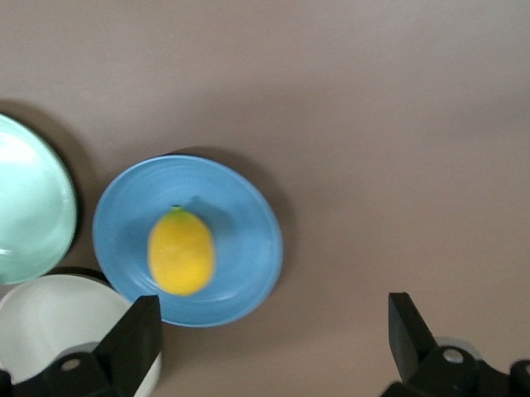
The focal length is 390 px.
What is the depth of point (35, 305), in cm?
46.6
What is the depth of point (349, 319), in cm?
44.3
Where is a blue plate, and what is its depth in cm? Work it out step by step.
Location: (211, 191)
Opposite edges: (106, 190), (271, 289)
Apparent span = sqrt((271 - 106)^2 + (289 - 190)^2) = 192 px
True span ≈ 20.1 cm
Depth = focal length * true span / apparent span = 390 * 20.1 / 192 = 40.8 cm
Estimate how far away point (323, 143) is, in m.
0.39
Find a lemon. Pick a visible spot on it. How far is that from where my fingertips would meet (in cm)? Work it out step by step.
Where the fingertips would meet: pixel (276, 299), depth ≈ 16.4 cm
Lemon: pixel (180, 244), depth ≈ 36.3 cm
Ahead = object depth - fingertip depth = 36.3 - 16.4 = 19.9 cm
Right of the fingertips ≈ -10.3 cm
Down from the fingertips ≈ 2.1 cm
Distance = sqrt(ahead^2 + right^2 + down^2) = sqrt(19.9^2 + (-10.3)^2 + 2.1^2) = 22.5 cm
